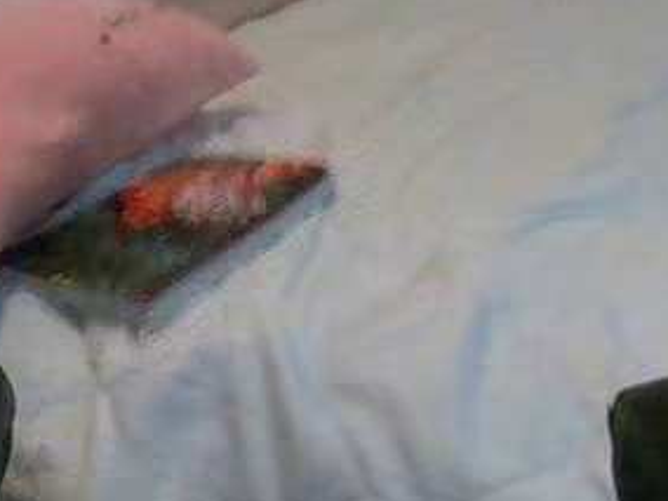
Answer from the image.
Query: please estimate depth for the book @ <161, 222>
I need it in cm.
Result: It's about 63.0 cm away.
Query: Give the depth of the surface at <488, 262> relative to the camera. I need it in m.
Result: Around 0.542 m.
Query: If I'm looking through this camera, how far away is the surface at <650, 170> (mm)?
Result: Maybe 638 mm.
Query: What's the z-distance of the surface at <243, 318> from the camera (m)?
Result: Somewhere near 0.527 m.
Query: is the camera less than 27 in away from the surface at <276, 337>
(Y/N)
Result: Y.
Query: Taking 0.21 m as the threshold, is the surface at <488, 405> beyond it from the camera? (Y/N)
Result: Y.
